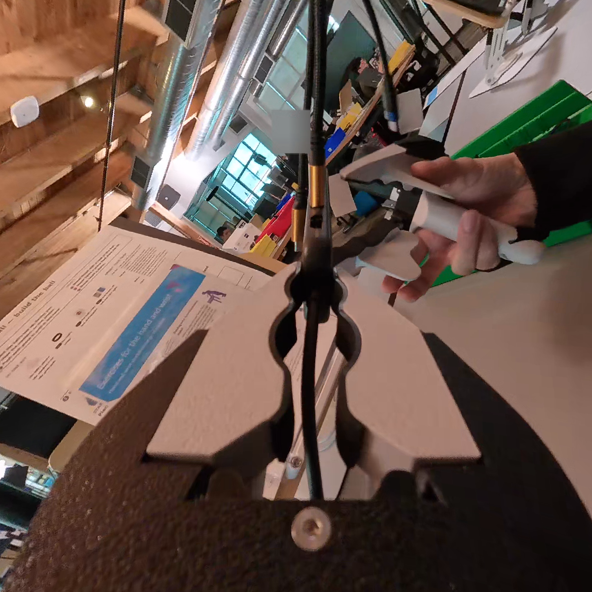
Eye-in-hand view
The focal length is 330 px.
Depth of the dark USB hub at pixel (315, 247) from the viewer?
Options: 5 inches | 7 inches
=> 5 inches
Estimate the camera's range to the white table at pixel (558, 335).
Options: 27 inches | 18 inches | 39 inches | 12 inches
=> 12 inches
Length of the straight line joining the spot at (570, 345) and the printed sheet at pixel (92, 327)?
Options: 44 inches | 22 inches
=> 22 inches
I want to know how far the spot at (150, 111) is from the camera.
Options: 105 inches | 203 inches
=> 203 inches
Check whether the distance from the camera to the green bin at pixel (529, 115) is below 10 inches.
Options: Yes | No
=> No
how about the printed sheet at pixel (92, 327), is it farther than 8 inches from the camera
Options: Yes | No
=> Yes
